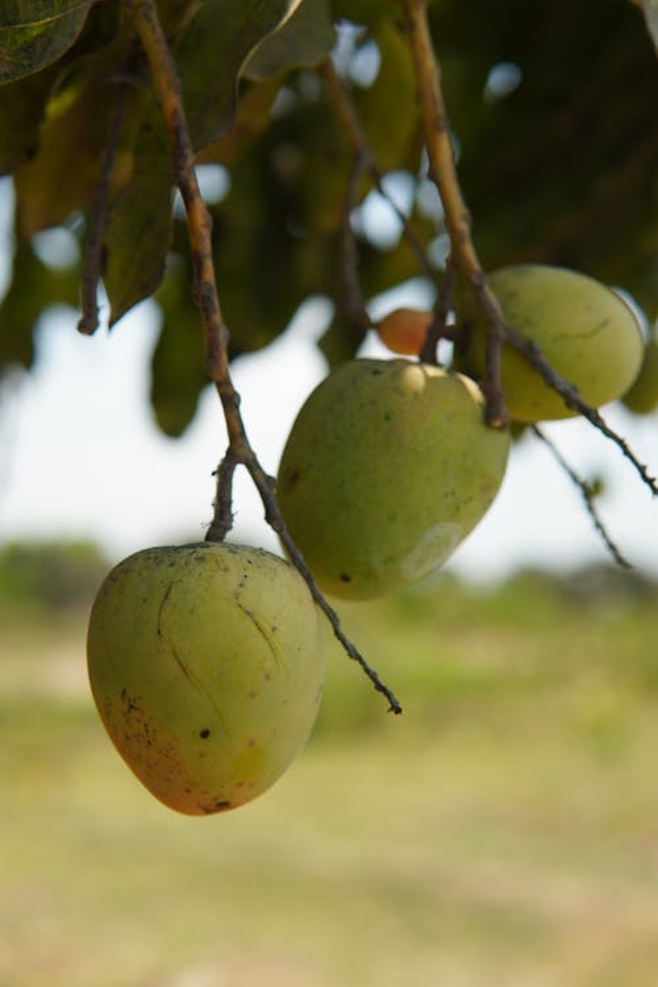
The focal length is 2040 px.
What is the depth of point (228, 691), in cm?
66.9
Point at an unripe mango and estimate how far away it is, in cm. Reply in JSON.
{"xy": [205, 671], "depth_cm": 66.8}
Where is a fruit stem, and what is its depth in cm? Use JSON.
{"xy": [366, 154], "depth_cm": 90.6}
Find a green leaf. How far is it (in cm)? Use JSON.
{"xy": [141, 223], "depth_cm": 80.0}
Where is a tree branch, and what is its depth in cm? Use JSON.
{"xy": [99, 216], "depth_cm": 75.2}
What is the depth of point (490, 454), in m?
0.756
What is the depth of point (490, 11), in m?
1.187
